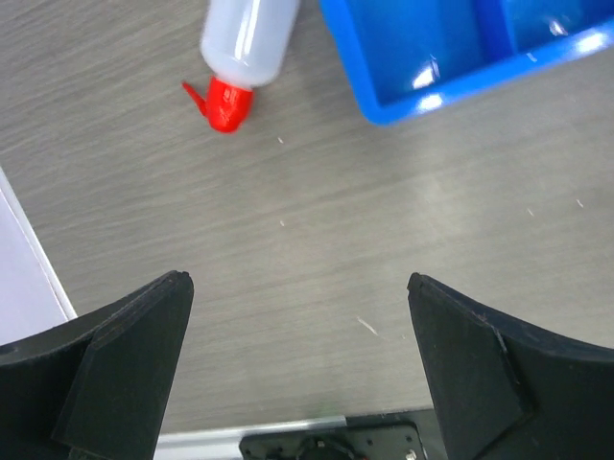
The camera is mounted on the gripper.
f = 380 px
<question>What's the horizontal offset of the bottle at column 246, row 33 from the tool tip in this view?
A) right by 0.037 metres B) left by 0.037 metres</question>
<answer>B)</answer>
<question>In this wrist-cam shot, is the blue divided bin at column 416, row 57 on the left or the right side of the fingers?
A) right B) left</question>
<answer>A)</answer>
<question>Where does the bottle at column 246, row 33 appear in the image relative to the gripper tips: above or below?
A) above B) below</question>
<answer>A)</answer>
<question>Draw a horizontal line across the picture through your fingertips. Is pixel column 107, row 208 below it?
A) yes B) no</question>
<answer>B)</answer>
